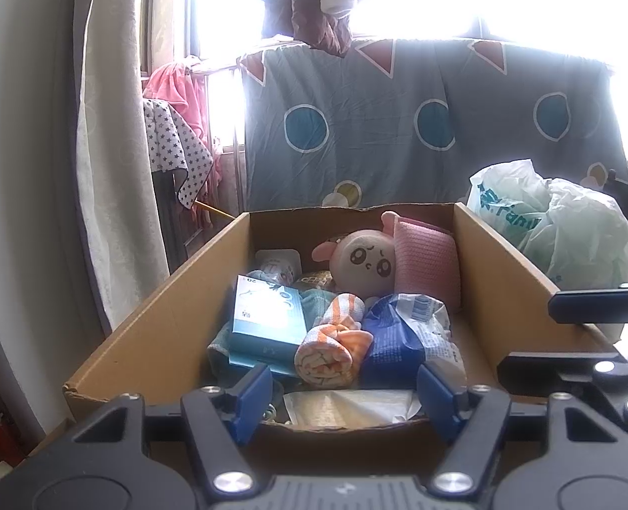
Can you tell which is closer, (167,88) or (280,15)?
(280,15)

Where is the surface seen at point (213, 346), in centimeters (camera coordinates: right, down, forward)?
(-8.5, 7.5, 29.7)

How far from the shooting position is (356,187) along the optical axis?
164.9 cm

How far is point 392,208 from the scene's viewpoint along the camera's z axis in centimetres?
45.9

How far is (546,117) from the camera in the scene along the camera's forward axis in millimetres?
1273

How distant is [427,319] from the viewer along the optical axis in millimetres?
334

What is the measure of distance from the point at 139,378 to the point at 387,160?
1515 mm

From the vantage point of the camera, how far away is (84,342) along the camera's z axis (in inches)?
27.14

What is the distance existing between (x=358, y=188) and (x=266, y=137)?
19.64 inches

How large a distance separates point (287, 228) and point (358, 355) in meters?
0.239

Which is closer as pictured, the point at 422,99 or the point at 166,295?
the point at 166,295

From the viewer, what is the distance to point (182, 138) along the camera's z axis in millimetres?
1232

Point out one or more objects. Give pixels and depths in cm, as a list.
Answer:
- white packet [346, 408]: 23.4 cm
- dark blue packet [404, 341]: 28.5 cm
- orange-striped rolled towel [331, 349]: 27.5 cm
- blue tissue pack [269, 319]: 32.8 cm
- curtain [117, 171]: 76.8 cm
- open cardboard box [152, 336]: 22.6 cm

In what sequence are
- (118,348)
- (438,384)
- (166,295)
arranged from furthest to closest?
(166,295) > (118,348) > (438,384)

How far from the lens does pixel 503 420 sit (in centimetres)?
7.7

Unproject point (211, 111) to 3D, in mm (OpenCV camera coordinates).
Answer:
(-545, -762, 1815)

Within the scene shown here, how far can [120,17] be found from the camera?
2.042 feet

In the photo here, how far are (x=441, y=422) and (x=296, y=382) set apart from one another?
0.628 ft
